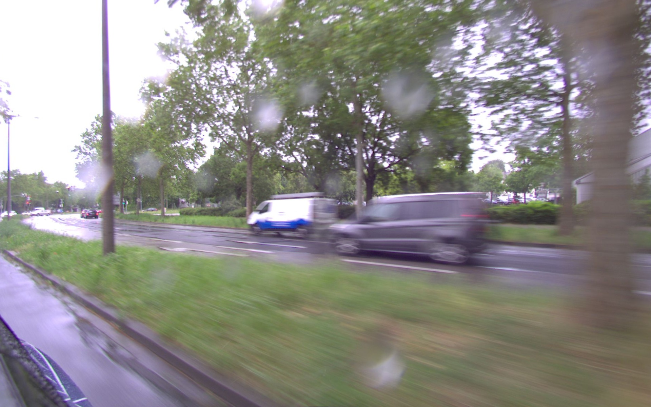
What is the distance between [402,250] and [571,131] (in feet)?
33.7

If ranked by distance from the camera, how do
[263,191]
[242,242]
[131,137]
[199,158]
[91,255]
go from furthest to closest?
[263,191] > [199,158] > [131,137] > [242,242] > [91,255]

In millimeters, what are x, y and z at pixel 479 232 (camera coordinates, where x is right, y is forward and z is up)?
(3707, 7901, -692)

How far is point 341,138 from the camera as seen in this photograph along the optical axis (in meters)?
27.0

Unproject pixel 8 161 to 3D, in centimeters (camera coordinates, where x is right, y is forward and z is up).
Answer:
(-3212, 3486, 410)

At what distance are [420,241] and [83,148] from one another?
6574 cm

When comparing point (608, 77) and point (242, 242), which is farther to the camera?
point (242, 242)

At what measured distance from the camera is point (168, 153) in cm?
3936

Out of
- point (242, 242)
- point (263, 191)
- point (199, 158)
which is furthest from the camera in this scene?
point (263, 191)

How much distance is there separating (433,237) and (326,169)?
23.7 meters

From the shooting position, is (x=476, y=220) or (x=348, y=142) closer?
(x=476, y=220)

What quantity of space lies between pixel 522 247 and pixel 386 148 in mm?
24886

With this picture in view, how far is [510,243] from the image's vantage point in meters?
7.46

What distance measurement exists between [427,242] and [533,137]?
12012 mm

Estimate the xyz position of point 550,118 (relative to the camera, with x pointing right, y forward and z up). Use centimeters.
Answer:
(1173, 1724, 417)

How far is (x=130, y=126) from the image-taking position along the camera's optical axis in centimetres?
3734

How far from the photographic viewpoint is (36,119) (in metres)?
36.4

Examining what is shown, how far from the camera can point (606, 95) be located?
2.84m

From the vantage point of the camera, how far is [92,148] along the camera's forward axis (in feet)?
188

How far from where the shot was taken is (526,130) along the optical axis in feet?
62.0

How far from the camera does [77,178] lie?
58675 millimetres

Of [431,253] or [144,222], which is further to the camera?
[144,222]

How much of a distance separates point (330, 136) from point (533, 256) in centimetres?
2020
